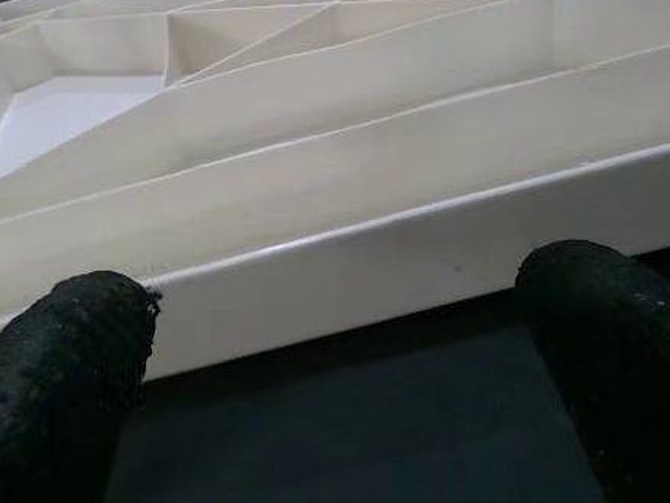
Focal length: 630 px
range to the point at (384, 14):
0.257 meters
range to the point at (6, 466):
0.060 meters
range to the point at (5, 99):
0.322 meters
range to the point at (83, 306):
0.081 meters
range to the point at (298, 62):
0.219 meters
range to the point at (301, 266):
0.145 meters
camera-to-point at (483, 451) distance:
0.143 meters
